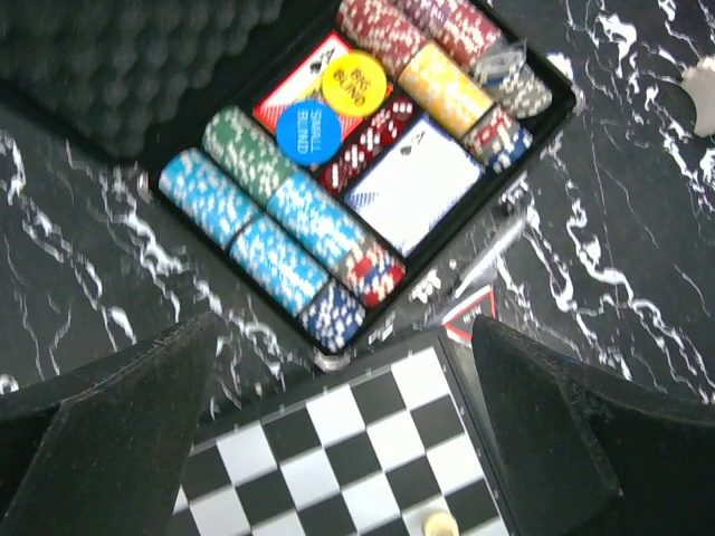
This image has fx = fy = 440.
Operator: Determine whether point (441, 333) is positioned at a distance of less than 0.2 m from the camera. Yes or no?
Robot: no
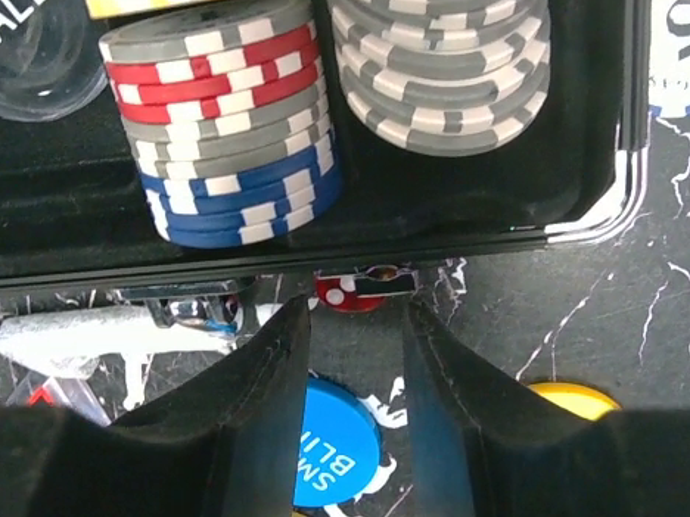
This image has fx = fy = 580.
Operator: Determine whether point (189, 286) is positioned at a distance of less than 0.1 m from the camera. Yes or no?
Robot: no
